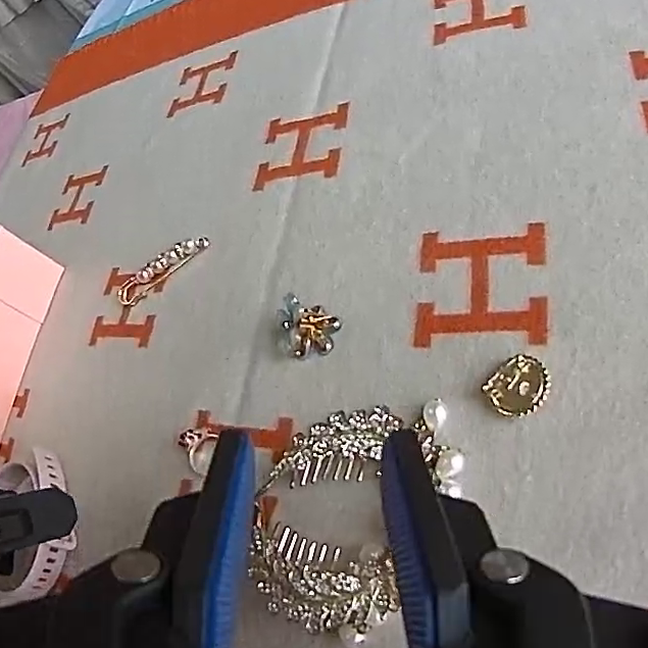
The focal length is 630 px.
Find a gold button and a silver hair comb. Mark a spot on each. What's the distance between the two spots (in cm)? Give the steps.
Gold button: pixel (515, 386), depth ≈ 17.8 cm
Silver hair comb: pixel (326, 592), depth ≈ 16.8 cm
Offset in the image plane ≈ 8.3 cm
Depth offset = 17.8 − 16.8 = 1.0 cm
Total distance = √(offset in the image plane² + depth offset²) = √(8.3² + 1.0²) = 8.4 cm
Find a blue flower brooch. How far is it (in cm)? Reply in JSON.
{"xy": [309, 328], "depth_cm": 22.7}
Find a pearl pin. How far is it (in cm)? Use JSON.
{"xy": [158, 268], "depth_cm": 29.6}
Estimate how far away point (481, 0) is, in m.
0.272
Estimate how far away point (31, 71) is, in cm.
153.7
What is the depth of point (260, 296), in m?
0.253
